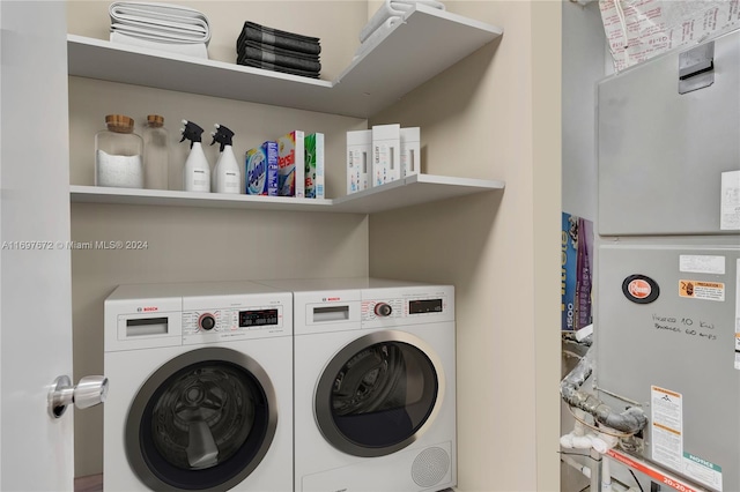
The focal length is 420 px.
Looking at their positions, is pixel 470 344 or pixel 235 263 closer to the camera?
pixel 470 344

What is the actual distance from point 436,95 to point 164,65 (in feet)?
3.65

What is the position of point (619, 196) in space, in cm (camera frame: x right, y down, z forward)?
(82, -16, 140)

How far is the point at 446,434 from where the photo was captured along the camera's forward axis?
167cm

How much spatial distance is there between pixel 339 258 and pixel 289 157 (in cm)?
66

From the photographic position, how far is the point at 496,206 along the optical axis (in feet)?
4.88

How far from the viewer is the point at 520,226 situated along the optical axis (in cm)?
137

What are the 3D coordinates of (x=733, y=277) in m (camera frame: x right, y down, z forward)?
(0.94, 0.08, 1.10)

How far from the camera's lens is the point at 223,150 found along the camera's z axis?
1832 mm

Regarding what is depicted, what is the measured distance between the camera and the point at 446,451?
1671mm

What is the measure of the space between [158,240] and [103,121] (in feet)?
1.85

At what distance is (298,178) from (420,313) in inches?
31.2

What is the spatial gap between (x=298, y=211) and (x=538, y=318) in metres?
1.33

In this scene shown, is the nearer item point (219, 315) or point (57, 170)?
point (57, 170)

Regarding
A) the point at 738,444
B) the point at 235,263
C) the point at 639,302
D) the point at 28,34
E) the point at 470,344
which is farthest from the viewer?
the point at 235,263

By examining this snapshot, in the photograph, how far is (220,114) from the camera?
2072mm

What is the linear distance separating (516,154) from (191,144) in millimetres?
1351

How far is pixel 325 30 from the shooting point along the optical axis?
7.52 feet

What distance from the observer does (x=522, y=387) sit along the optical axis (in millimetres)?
1371

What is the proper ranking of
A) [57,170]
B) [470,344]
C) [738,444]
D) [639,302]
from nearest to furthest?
[57,170] → [738,444] → [639,302] → [470,344]

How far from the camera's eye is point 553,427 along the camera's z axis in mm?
1355

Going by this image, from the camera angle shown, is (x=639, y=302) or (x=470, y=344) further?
(x=470, y=344)

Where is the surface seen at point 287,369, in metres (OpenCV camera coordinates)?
(-0.28, 0.42, 1.44)
